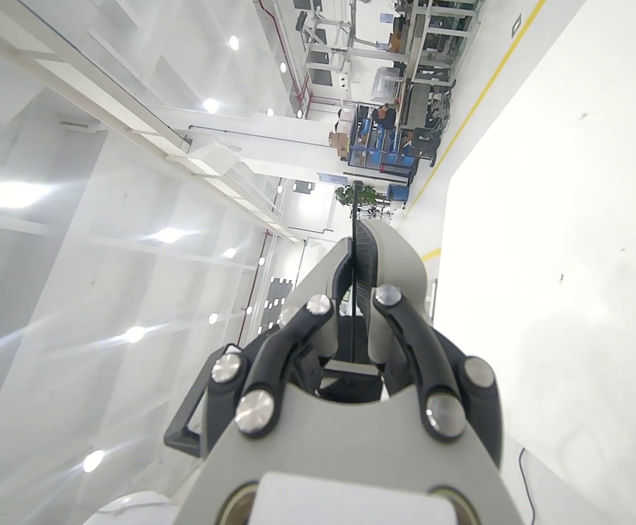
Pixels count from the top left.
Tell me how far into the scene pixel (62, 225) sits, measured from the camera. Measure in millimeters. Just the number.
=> 5449
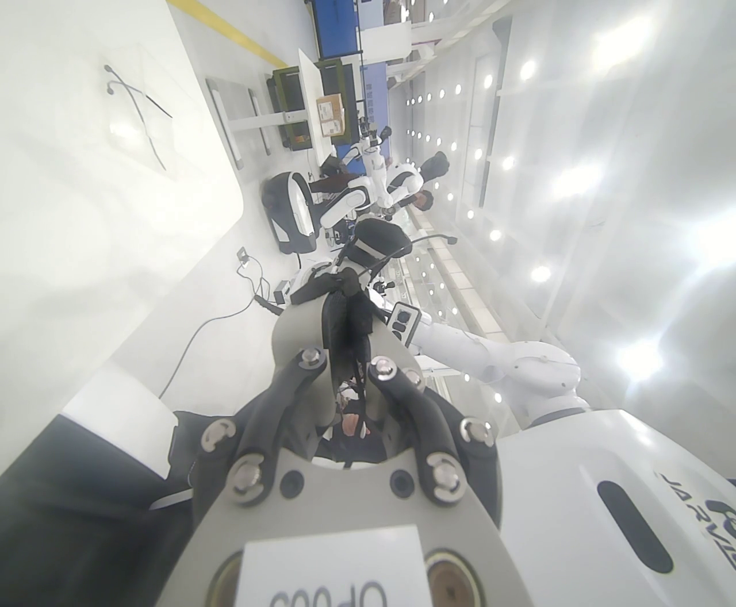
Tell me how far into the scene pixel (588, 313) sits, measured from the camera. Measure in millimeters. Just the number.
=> 3915
